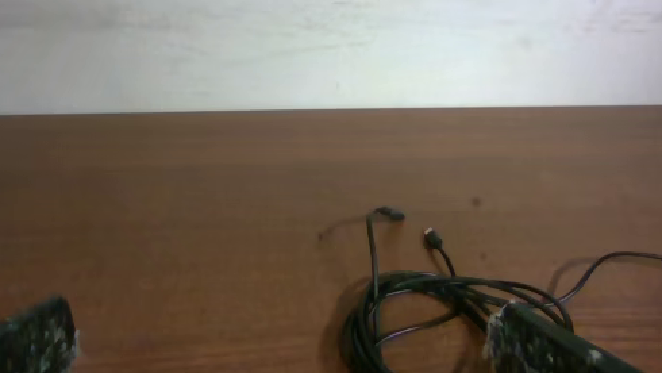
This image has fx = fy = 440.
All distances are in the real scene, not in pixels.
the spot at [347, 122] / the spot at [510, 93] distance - 0.260m
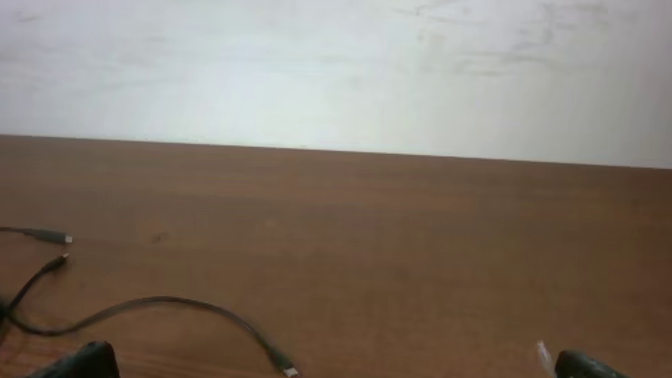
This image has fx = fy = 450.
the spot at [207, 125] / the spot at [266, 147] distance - 0.092m
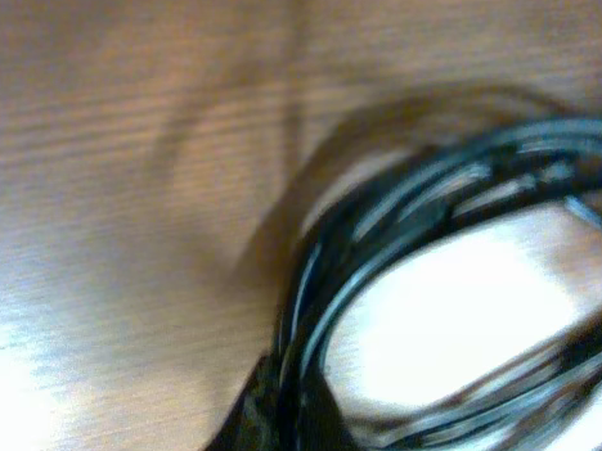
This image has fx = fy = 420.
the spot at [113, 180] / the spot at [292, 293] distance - 0.044m
